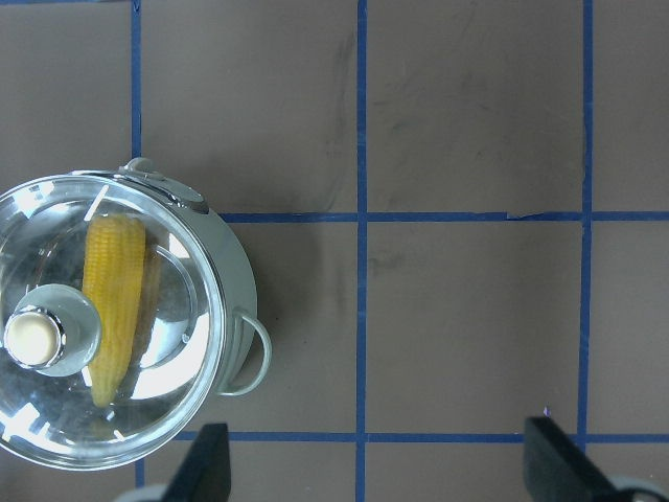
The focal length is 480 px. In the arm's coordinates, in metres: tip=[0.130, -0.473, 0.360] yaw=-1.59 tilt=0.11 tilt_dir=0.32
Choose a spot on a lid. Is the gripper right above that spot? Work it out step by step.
Lid: at (112, 314)
Spot straight below the gripper: (362, 308)
Gap right in the picture ≈ -0.217 m
Gap up in the picture ≈ 0.009 m
Picture right, in the arm's axes = (cos(yaw), sin(yaw)) = (cos(-1.59), sin(-1.59)) = (-0.019, -1.000)
Picture up, in the arm's axes = (-sin(yaw), cos(yaw)) = (1.000, -0.019)
Move = gap right · picture right + gap up · picture up = -0.217 · (-0.019, -1.000) + 0.009 · (1.000, -0.019) = (0.013, 0.217) m
New position = tip + move = (0.130, -0.473) + (0.013, 0.217) = (0.143, -0.256) m
Length of the move = √(0.013² + 0.217²) = 0.217 m
Lined up (within 0.02 m)? 0.217 ≥ 0.02, so no
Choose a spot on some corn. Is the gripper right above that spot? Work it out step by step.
Corn: at (115, 237)
Spot straight below the gripper: (362, 308)
Gap right in the picture ≈ -0.216 m
Gap up in the picture ≈ 0.076 m
Picture right, in the arm's axes = (cos(yaw), sin(yaw)) = (cos(-1.59), sin(-1.59)) = (-0.019, -1.000)
Picture up, in the arm's axes = (-sin(yaw), cos(yaw)) = (1.000, -0.019)
Move = gap right · picture right + gap up · picture up = -0.216 · (-0.019, -1.000) + 0.076 · (1.000, -0.019) = (0.080, 0.215) m
New position = tip + move = (0.130, -0.473) + (0.080, 0.215) = (0.210, -0.258) m
Length of the move = √(0.080² + 0.215²) = 0.229 m
Lined up (within 0.02 m)? 0.229 ≥ 0.02, so no
